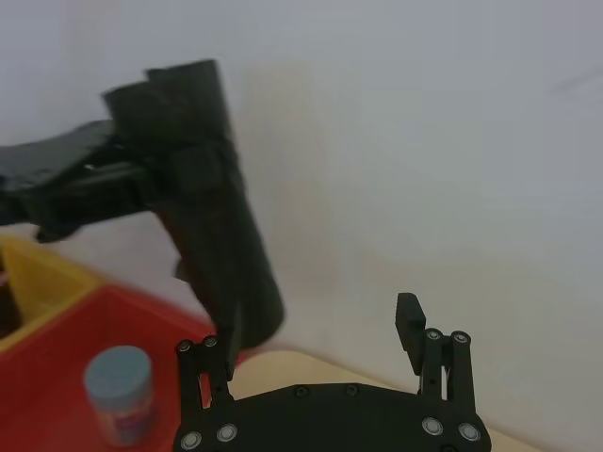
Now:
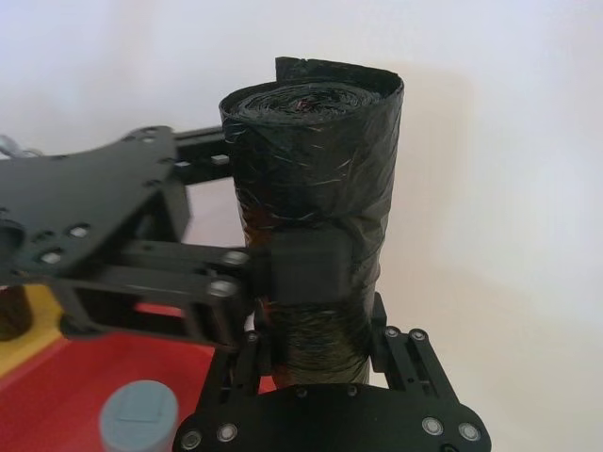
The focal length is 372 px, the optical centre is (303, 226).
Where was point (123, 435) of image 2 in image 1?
[105, 386]
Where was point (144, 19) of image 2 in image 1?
[94, 48]
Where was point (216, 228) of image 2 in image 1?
hidden
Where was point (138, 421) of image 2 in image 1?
[117, 375]
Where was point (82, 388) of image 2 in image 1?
[70, 370]
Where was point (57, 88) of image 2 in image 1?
[27, 112]
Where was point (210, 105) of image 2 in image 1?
hidden
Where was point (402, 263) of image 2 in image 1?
[315, 218]
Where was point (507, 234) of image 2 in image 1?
[381, 180]
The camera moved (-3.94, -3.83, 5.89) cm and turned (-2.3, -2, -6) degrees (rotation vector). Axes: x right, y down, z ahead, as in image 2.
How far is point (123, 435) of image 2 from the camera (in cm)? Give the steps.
Match in image 1: (105, 386)
Lens distortion: small
Without the rotation = (105, 386) rotated by (2.3, 2, 6) degrees = (110, 346)
Disparity in y = 346 - 435 = -89 px
Pixels from centre = 346 - 226 = 120 px
Depth = (focal length * move down - pixels from centre * move ahead) / disparity = (372 * (-3.83) - 120 * 5.89) / (-89) = (-1424.76 - 706.8) / (-89) = -2131.56 / (-89) = 24.0 cm
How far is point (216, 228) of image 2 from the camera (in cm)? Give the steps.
Match in image 1: hidden, so can't triangulate
Estimated depth ≈ 28.7 cm
